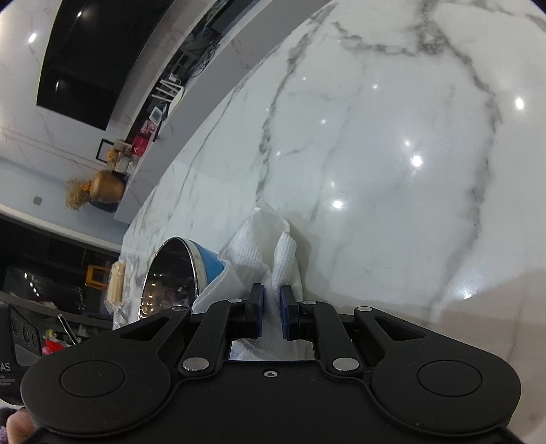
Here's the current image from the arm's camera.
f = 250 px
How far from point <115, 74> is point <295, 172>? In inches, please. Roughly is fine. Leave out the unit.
65
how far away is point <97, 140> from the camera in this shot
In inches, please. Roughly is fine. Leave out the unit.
64
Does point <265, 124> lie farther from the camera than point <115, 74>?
Nope.
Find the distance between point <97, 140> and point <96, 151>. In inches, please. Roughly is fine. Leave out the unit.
5
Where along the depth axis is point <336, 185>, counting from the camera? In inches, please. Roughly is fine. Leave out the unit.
7
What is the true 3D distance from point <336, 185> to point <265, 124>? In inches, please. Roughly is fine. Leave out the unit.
6
